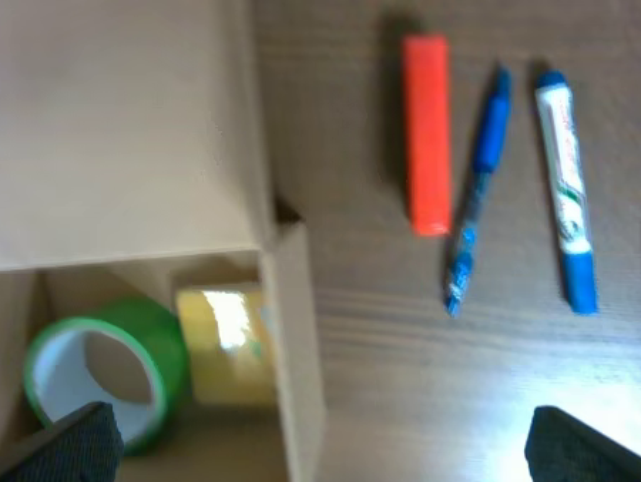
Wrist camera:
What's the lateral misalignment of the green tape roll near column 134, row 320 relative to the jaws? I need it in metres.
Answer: Estimate: 0.118 m left.
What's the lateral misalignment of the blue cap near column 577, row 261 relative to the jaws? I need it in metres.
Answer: Estimate: 0.146 m right.
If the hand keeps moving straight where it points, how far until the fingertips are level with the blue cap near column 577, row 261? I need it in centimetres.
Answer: The blue cap near column 577, row 261: 17.1 cm.
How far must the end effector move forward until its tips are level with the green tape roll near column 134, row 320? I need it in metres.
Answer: Around 0.169 m forward.
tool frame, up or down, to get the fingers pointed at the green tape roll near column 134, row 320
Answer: It's down.
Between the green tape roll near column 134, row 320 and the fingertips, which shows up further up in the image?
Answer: In the image, the green tape roll near column 134, row 320 appears further up.
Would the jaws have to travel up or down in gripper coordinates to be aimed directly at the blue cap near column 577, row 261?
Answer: It's down.
